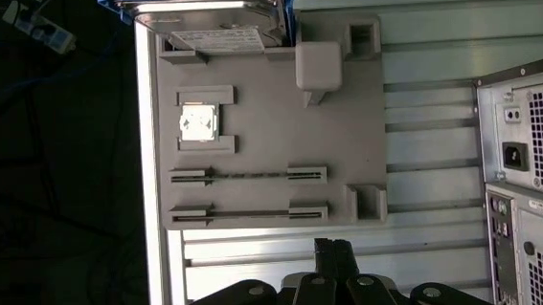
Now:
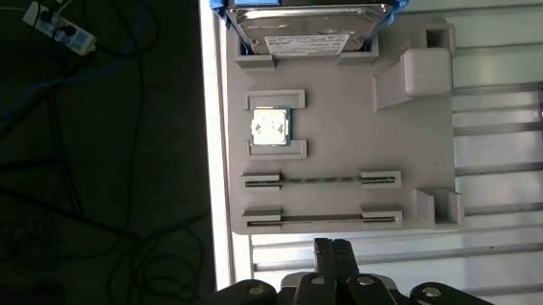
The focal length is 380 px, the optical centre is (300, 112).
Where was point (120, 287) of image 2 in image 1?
[99, 286]
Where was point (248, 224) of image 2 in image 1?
[174, 219]
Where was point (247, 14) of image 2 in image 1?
[138, 8]
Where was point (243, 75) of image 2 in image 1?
[174, 71]
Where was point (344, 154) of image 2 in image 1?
[274, 150]
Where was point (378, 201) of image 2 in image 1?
[308, 197]
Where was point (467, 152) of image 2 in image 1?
[402, 148]
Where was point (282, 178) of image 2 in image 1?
[209, 173]
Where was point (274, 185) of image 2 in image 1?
[199, 180]
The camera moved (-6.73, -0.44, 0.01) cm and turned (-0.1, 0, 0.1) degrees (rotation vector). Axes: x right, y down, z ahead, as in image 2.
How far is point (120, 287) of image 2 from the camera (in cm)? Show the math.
Match in image 1: (99, 286)
Lens distortion: small
Without the rotation = (99, 286) rotated by (0.1, 0, -0.1) degrees = (99, 286)
Shift in x = 99 - 120 = -21 px
Pixels from centre = 99 - 300 = -201 px
Depth = (focal length * move right - pixels from centre * move ahead) / shift = (380 * (-6.73) - (-201) * 0.01) / (-21) = (-2557.4 - (-2.01)) / (-21) = -2555.39 / (-21) = 121.7 cm
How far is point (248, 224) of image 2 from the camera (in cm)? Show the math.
Match in image 1: (174, 219)
Lens distortion: small
Without the rotation = (174, 219) rotated by (0.1, 0, -0.1) degrees = (174, 219)
Shift in x = 174 - 248 = -74 px
Pixels from centre = 174 - 300 = -126 px
Depth = (focal length * move right - pixels from centre * move ahead) / shift = (380 * (-6.73) - (-126) * 0.01) / (-74) = (-2557.4 - (-1.26)) / (-74) = -2556.14 / (-74) = 34.5 cm
